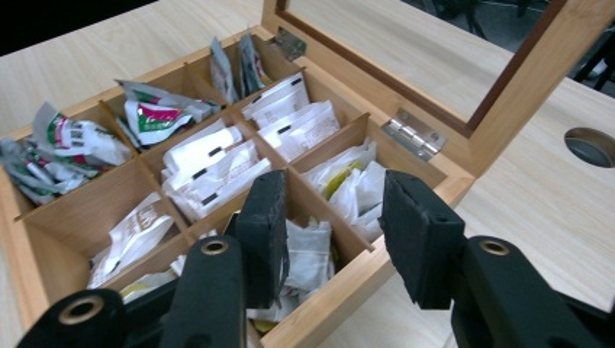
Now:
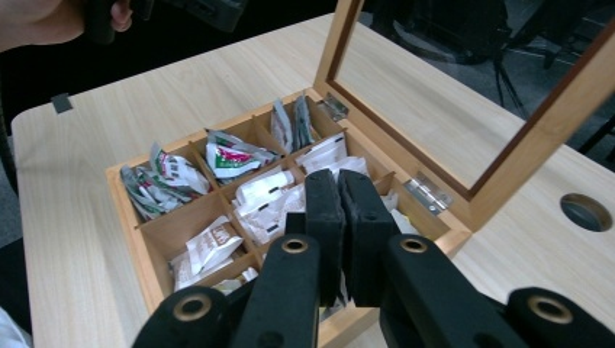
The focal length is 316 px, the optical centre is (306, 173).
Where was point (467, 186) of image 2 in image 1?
[464, 118]
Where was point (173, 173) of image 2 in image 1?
[75, 141]
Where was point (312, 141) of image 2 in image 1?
[262, 86]
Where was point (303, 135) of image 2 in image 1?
[251, 81]
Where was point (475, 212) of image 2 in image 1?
[476, 152]
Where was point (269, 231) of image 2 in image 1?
[204, 203]
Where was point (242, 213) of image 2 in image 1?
[176, 186]
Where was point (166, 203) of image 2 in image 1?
[67, 183]
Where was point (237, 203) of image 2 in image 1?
[168, 173]
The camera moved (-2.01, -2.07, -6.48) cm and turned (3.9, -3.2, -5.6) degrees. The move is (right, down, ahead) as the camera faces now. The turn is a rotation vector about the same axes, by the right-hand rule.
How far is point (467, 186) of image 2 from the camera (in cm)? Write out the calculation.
Same point in image 1: (464, 118)
Lens distortion: small
Corrected for the turn = (464, 118) rotated by (-3.9, 3.2, 5.6) degrees = (489, 155)
Parallax in y = 155 - 186 = -31 px
Pixels from centre = 155 - 173 = -18 px
Depth = (focal length · move down - pixels from centre · move ahead) / parallax = (316 · (-2.07) - (-18) · (-6.48)) / (-31) = (-654.12 - 116.64) / (-31) = -770.76 / (-31) = 24.9 cm
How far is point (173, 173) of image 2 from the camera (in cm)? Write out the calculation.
Same point in image 1: (75, 141)
Lens distortion: small
Corrected for the turn = (75, 141) rotated by (-3.9, 3.2, 5.6) degrees = (105, 143)
Parallax in x = 105 - 173 = -68 px
Pixels from centre = 105 - 306 = -201 px
Depth = (focal length · move right - pixels from centre · move ahead) / parallax = (316 · (-2.01) - (-201) · (-6.48)) / (-68) = (-635.16 - 1302.48) / (-68) = -1937.64 / (-68) = 28.5 cm
